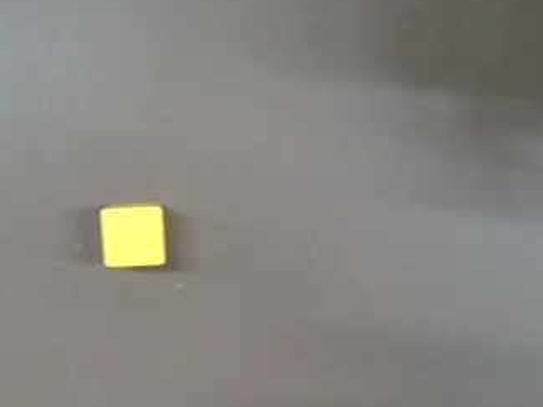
> Estimate the real-world distance between the spot at pixel (338, 83) and the spot at pixel (155, 71).
~16.0 centimeters
> Please estimate how far the spot at pixel (417, 101) lies from the spot at pixel (234, 49).
~16.6 centimeters
> Checking: how far is the spot at pixel (261, 147) from my camera right now?
~58.9 centimeters
> Using depth, how far is the spot at pixel (57, 281) from the spot at pixel (261, 147)?
~22.1 centimeters
> How far does the camera sit from the spot at pixel (155, 71)?
~57.3 centimeters
> Please report the distance between the lens and the spot at pixel (57, 281).
~57.4 centimeters
> What is the depth value of the spot at pixel (5, 317)?
~57.0 centimeters
